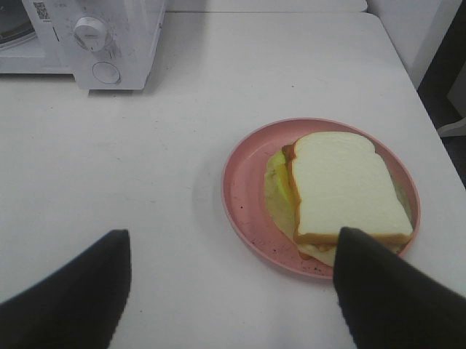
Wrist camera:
- If you stretched a string from the whole sandwich located at (329, 183) straight to the round button located at (105, 72), how long would it be, in inches? A rough figure will do. Return JSON.
- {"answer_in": 13}
